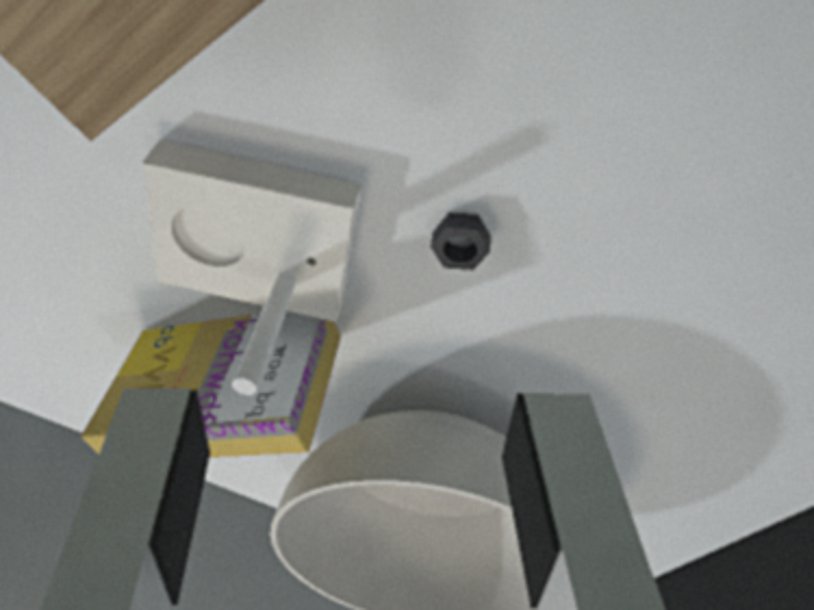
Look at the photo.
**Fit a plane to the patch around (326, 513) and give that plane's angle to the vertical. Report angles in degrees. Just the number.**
30

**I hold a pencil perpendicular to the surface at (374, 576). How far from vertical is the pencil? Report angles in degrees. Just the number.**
77

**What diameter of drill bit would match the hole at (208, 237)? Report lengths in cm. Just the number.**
3.0

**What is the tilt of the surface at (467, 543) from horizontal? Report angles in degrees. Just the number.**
52

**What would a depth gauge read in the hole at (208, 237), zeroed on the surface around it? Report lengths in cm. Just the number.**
0.3

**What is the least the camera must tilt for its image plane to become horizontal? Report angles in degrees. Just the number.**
44

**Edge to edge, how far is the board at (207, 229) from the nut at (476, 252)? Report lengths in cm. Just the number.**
3.0

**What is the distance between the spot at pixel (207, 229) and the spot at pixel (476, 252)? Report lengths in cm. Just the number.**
10.4

